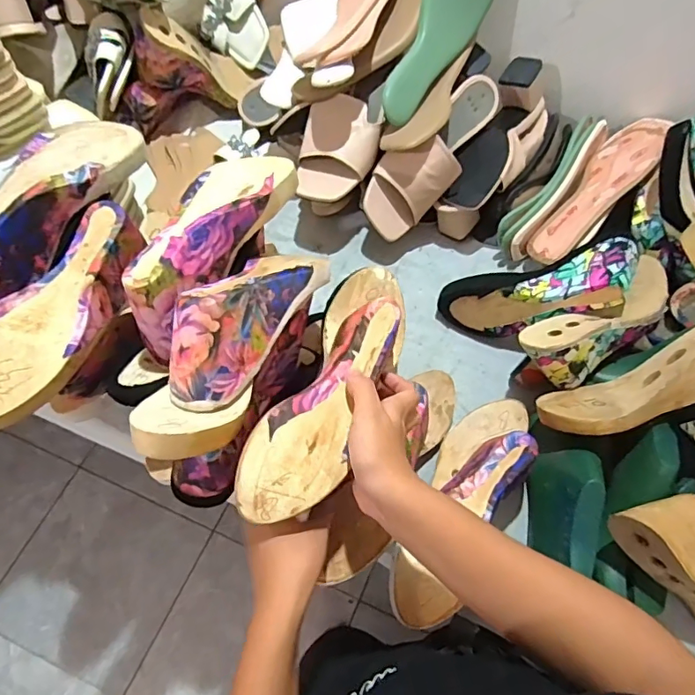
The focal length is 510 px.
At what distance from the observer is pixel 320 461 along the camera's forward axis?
386 millimetres

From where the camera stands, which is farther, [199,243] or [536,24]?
[536,24]

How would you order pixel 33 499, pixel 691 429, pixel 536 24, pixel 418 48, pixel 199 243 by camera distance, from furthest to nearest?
pixel 33 499, pixel 536 24, pixel 418 48, pixel 691 429, pixel 199 243

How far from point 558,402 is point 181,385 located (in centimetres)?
38.1

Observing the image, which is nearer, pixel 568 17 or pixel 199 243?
pixel 199 243

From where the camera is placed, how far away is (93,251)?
45.9 centimetres

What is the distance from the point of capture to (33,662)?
1.147m

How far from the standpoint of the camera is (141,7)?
71.9 cm

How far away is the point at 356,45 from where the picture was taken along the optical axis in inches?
25.15

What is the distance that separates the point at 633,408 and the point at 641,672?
0.922ft

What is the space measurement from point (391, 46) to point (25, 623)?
142.5cm

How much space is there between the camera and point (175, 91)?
821mm

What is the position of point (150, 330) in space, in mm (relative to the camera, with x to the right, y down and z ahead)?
(-172, -13, 454)

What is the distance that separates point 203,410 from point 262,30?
70.9 cm

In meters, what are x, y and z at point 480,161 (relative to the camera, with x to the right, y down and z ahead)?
(0.180, -0.247, 0.702)

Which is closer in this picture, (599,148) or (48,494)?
(599,148)

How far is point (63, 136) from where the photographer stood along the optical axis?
0.526 meters

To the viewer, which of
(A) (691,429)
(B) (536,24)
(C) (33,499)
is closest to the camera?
(A) (691,429)

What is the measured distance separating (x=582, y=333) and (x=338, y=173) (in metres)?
0.367

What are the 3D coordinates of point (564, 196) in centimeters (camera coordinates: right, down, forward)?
(29.3, -20.1, 69.7)

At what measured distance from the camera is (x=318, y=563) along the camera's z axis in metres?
0.389

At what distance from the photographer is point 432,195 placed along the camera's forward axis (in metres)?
0.685

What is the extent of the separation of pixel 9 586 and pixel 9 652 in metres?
0.151
